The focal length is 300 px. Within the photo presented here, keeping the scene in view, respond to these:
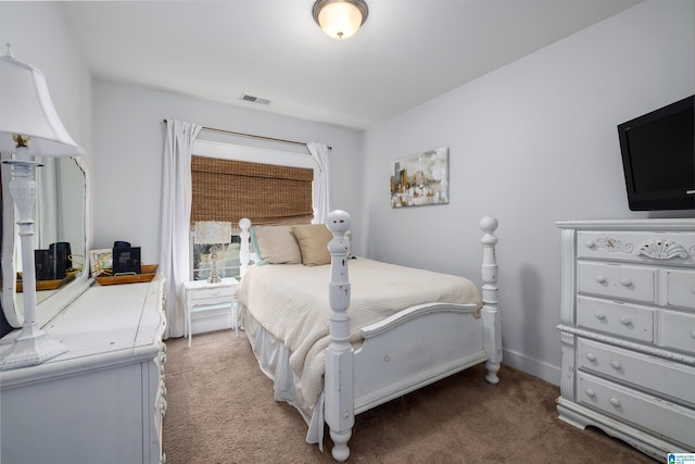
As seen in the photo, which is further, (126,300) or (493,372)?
(493,372)

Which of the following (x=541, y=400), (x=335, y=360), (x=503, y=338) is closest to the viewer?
(x=335, y=360)

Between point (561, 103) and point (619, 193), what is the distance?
2.50 feet

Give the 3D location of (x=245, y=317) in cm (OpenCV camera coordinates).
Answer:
(-99, 84, 292)

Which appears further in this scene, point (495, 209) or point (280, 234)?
point (280, 234)

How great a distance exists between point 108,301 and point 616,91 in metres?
3.22

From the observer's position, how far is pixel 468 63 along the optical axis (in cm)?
249

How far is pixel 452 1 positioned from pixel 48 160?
229cm

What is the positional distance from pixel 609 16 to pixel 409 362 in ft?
8.38

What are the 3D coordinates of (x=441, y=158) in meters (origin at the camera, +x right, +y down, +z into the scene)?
(0.95, -0.75, 3.04)

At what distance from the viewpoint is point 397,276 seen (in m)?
2.36

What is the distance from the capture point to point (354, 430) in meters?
1.68

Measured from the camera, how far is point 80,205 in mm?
2012

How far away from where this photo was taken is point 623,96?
6.25 ft

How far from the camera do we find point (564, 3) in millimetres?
1823

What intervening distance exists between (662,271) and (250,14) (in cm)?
266

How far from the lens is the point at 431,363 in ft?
6.08

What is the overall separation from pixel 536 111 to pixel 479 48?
2.15 feet

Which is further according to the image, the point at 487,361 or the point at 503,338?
the point at 503,338

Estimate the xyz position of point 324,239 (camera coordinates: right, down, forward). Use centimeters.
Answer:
(-24, 8, 310)

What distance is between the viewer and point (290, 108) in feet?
11.1

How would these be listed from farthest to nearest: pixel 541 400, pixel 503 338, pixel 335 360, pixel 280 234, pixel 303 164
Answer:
1. pixel 303 164
2. pixel 280 234
3. pixel 503 338
4. pixel 541 400
5. pixel 335 360

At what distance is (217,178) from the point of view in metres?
3.27
